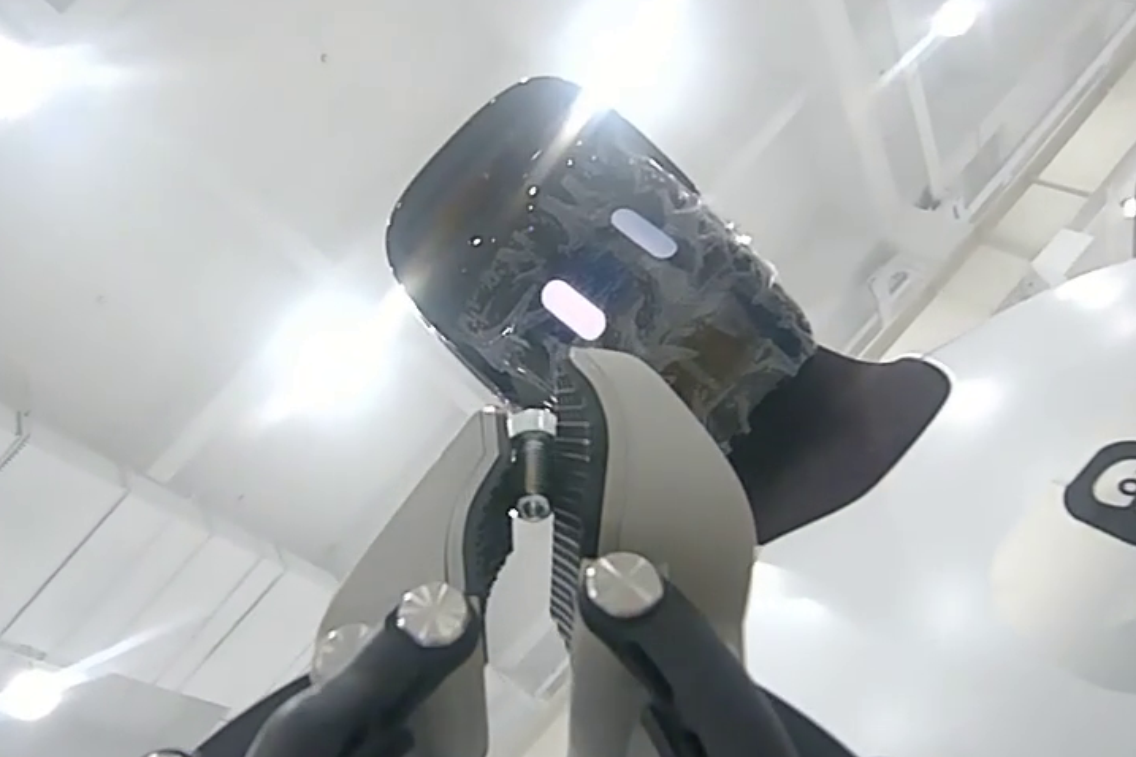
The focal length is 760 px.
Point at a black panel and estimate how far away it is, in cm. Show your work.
Position in the image: (582, 254)
Endpoints: (447, 142), (740, 436)
Size in pixels = sqrt((740 - 447)^2 + (436 - 142)^2) = 415 px
True size: about 20.5 cm
Distance from the camera = focal length * true size / size in pixels = 760 * 20.5 / 415 = 37.5 cm
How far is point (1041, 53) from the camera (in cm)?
444.2
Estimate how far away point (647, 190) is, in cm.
38.0
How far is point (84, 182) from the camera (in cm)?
312.0
